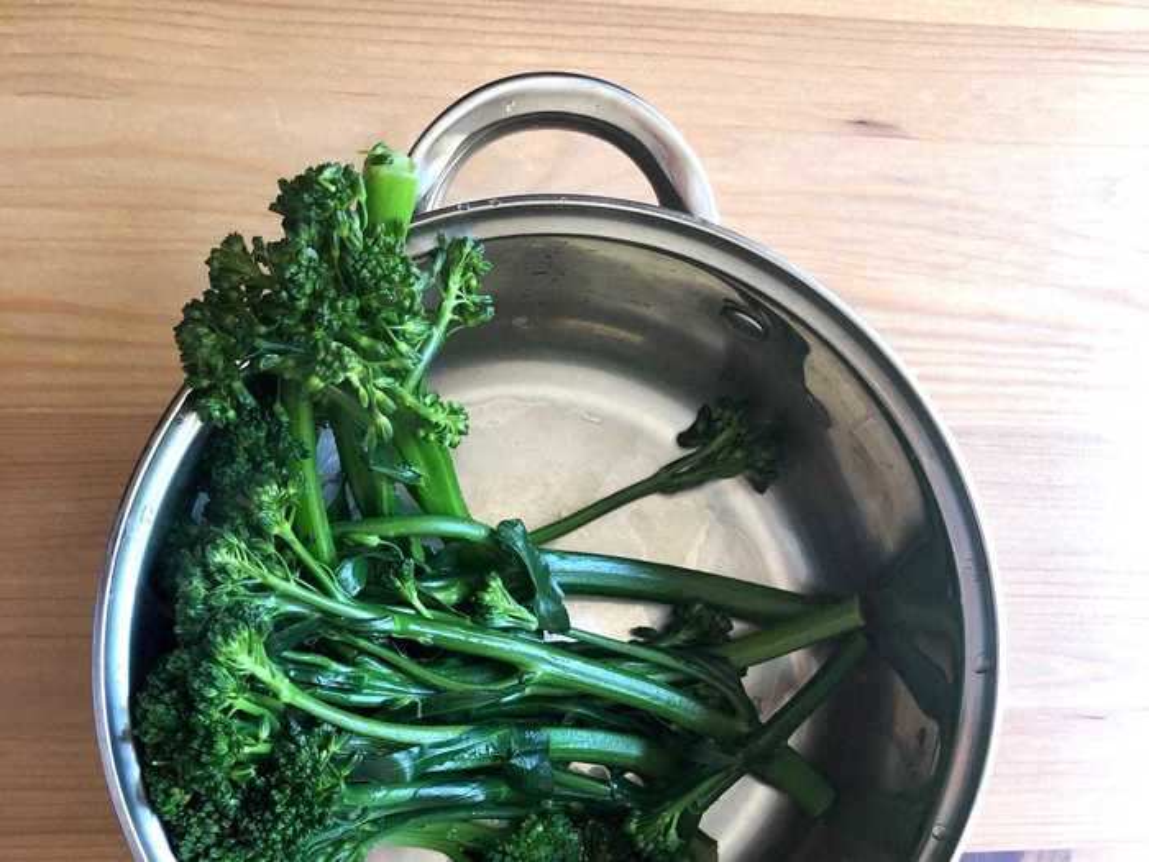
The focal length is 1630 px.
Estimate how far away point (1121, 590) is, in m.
0.45
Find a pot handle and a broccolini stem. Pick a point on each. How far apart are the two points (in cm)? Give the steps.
Pot handle: at (568, 115), depth ≈ 38.9 cm
Broccolini stem: at (526, 660), depth ≈ 38.3 cm
Offset across the image ≈ 13.0 cm
Depth offset = 38.9 - 38.3 = 0.6 cm
Straight-line distance = √(offset across the image² + depth offset²) = √(13.0² + 0.6²) = 13.0 cm
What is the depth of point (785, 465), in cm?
45.3
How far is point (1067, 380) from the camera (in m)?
0.46
